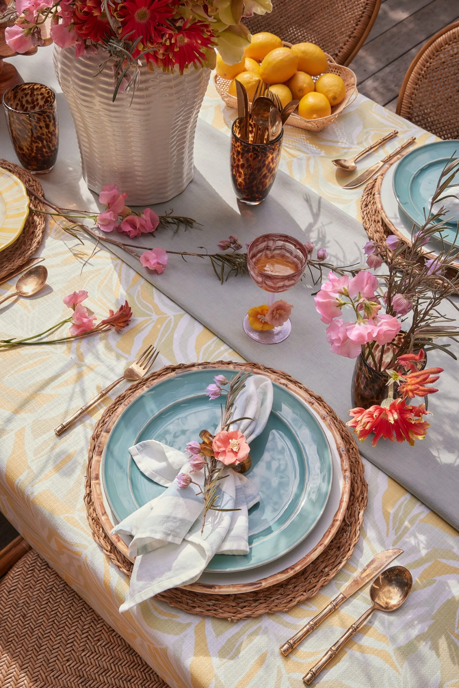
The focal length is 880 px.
<question>Judging from the image, how far is the folded napkin near column 184, row 509 from the turquoise dinner plate near column 272, row 462?
A: 0.26 m
B: 0.47 m
C: 0.15 m
D: 0.08 m</question>
<answer>C</answer>
<question>Estimate the camera's range to the white textured ceramic vase near column 133, row 128.
A: 0.76 m
B: 1.38 m
C: 0.42 m
D: 2.51 m</question>
<answer>B</answer>
<question>Which is farther out, the turquoise dinner plate near column 272, row 462 or the woven rattan bowl?
A: the woven rattan bowl
B: the turquoise dinner plate</question>
<answer>A</answer>
<question>The folded napkin near column 184, row 509 — depth?
A: 1.11 m
B: 0.44 m
C: 0.70 m</question>
<answer>A</answer>
<question>Which has more distance from the camera: the pile of lemons or the surface at column 173, row 518?
A: the pile of lemons
B: the surface at column 173, row 518</question>
<answer>A</answer>
